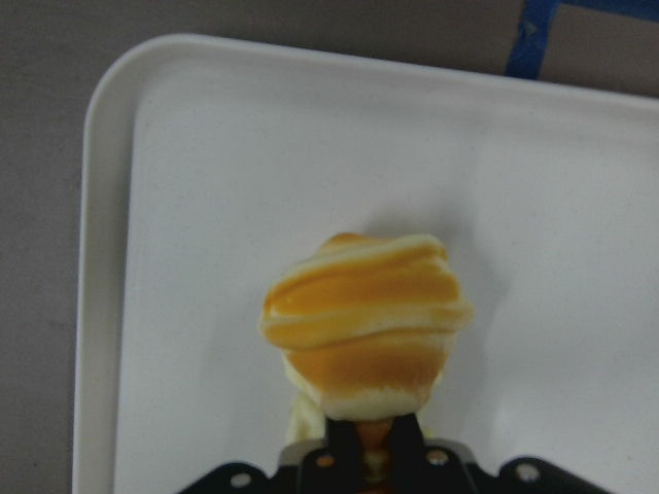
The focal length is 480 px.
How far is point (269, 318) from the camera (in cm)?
13.3
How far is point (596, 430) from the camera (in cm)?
16.3
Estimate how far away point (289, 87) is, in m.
0.151
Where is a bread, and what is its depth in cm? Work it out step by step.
Position in the image: (365, 324)
Edge pixels: (290, 377), (454, 274)
Size in pixels = √((454 − 290)² + (377 − 274)²) = 194 px
True size ≈ 5.4 cm
Distance from the camera = focal length × true size / size in pixels = 480 × 5.4 / 194 = 13.4 cm
